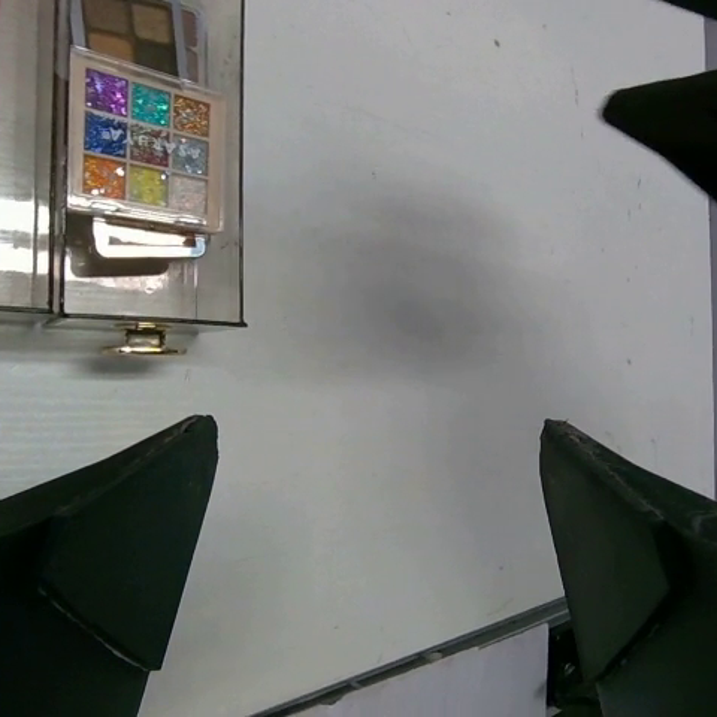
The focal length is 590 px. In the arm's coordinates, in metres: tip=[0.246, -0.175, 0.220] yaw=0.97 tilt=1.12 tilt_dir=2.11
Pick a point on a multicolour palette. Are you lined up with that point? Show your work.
Multicolour palette: at (147, 130)
Spot straight below the gripper: (133, 418)
Error right in the image ≈ -0.012 m (as if seen from straight overhead; perspective puts the point's pixel right of the landing spot)
Error up in the image ≈ 0.135 m
Image right, in the arm's axes = (cos(yaw), sin(yaw)) = (cos(0.97), sin(0.97)) = (0.565, 0.825)
Image up, in the arm's axes = (-sin(yaw), cos(yaw)) = (-0.825, 0.565)
Move = error right × image right + error up × image up = -0.012 × (0.565, 0.825) + 0.135 × (-0.825, 0.565) = (-0.118, 0.066) m
Goal = tip + move = (0.246, -0.175) + (-0.118, 0.066) = (0.128, -0.109) m
Distance to move = √((-0.118)² + 0.066²) = 0.135 m
Lined up (within 0.02 m)? 0.135 ≥ 0.02, so no
